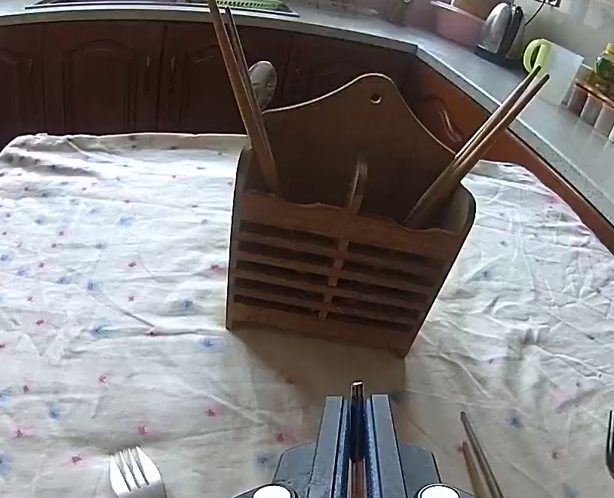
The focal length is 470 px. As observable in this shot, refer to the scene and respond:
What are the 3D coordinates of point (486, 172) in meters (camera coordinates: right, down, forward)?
(0.269, -0.120, 0.664)

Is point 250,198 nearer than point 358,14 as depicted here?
Yes

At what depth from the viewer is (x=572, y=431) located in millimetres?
306

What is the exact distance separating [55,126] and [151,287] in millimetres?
1127

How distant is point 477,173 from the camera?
65.7 centimetres

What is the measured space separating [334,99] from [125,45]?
1061 millimetres

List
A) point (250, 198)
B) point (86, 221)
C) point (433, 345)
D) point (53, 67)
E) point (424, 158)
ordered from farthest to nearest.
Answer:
point (53, 67)
point (86, 221)
point (433, 345)
point (424, 158)
point (250, 198)

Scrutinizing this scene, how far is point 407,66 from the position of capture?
1.282 metres

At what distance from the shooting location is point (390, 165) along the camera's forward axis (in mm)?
317

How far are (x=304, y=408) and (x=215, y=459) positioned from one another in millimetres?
69

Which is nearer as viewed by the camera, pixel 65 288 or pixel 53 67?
pixel 65 288

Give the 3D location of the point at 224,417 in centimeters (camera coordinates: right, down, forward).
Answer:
(-5.3, 10.4, 27.4)

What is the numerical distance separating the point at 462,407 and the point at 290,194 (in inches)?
7.81

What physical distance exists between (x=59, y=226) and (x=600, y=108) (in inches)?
46.33

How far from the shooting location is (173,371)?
29.4 cm

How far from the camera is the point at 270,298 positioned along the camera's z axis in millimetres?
318

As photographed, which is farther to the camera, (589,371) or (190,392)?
(589,371)

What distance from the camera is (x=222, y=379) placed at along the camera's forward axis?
297 mm

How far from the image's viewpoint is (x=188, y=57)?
1173mm

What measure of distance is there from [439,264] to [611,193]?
1.740 feet

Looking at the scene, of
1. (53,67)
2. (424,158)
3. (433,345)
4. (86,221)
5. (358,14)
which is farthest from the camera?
(358,14)

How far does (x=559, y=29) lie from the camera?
1343 millimetres

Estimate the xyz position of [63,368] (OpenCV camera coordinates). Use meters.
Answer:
(-0.165, 0.076, 0.276)
